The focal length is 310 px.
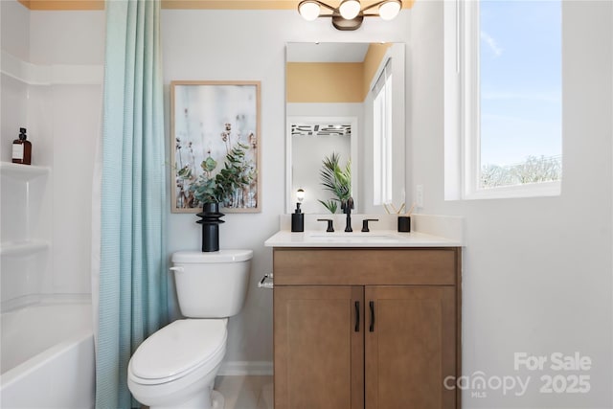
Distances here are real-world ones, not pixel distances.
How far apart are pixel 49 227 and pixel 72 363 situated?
1015 mm

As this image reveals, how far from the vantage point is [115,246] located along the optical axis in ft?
4.76

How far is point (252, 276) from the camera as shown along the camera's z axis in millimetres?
1991

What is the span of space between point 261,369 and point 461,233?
4.80 ft

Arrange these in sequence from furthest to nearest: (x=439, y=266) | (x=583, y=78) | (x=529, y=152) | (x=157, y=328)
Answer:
1. (x=157, y=328)
2. (x=439, y=266)
3. (x=529, y=152)
4. (x=583, y=78)

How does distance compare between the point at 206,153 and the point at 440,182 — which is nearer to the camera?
the point at 440,182

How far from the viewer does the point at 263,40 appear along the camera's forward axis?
1.99 meters

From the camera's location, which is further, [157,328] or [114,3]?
[157,328]

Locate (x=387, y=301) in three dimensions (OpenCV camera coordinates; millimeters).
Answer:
(341, 408, 1324)

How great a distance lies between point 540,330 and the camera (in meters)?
0.96

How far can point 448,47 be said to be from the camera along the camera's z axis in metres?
1.50

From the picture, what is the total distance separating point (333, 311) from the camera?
4.33 ft

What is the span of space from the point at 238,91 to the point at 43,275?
1.68m

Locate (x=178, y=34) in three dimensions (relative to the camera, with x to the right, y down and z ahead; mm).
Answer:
(-808, -1071, 1984)

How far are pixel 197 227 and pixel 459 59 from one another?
1.71m

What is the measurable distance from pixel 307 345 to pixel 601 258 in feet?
3.31

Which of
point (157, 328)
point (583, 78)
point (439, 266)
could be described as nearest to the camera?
point (583, 78)

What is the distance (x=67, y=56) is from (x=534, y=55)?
8.20 feet

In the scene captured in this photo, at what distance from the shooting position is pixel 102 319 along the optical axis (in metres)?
1.42

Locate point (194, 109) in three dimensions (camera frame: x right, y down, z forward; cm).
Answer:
(-70, -60, 198)

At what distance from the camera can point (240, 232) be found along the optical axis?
2.00m

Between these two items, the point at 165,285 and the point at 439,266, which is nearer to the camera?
the point at 439,266

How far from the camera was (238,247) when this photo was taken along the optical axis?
1.99 m
